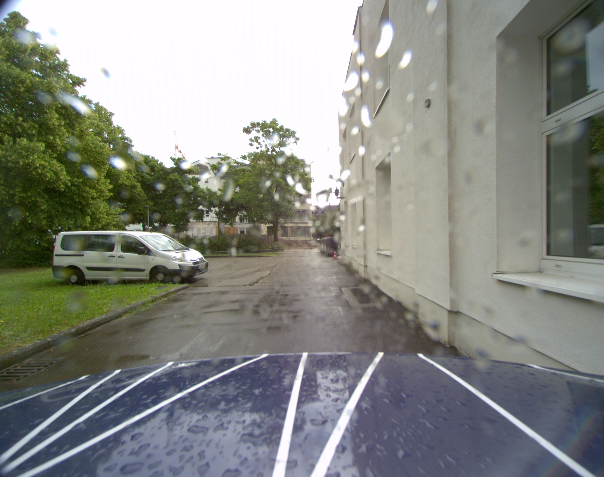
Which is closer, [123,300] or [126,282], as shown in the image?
[123,300]

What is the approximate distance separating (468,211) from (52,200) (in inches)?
778

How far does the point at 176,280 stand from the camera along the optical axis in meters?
7.38

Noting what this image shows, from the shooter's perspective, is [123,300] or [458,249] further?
[123,300]

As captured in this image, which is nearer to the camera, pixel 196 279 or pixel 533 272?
pixel 533 272

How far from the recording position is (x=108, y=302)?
5496mm

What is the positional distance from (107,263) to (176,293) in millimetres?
3067

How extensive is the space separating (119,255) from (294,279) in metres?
5.94

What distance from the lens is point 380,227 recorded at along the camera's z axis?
19.6ft

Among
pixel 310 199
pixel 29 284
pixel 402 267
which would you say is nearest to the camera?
pixel 402 267

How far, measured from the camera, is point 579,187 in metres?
2.06

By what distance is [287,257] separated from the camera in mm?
17254

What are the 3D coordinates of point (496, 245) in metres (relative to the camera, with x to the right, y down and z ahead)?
(1.84, 0.06, 2.08)

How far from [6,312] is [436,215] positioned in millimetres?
8375

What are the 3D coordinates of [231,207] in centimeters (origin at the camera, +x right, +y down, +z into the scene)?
(-734, -319, 2360)

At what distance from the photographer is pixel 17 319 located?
172 inches

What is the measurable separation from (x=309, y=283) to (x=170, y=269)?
456 cm

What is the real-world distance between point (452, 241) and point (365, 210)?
14.8ft

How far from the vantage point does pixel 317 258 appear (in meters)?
15.8

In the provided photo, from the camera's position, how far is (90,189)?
44.0 feet

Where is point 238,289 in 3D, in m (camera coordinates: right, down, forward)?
(-2.06, 1.66, 7.31)

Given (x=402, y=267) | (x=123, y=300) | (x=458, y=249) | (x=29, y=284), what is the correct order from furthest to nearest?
(x=29, y=284), (x=123, y=300), (x=402, y=267), (x=458, y=249)

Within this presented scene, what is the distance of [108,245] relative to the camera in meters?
9.14
